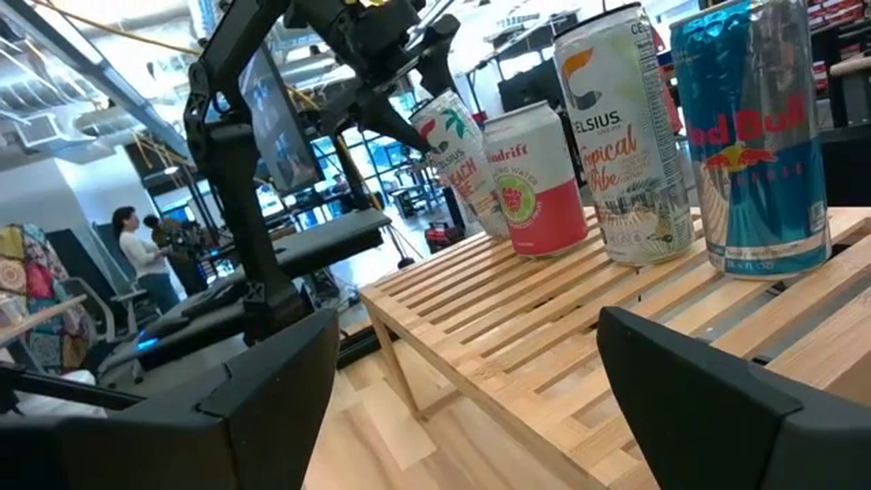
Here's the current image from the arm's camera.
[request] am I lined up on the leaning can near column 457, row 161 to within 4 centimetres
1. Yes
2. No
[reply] 1
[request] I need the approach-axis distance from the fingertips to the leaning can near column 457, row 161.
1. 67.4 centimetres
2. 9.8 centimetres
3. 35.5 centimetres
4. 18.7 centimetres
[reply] 3
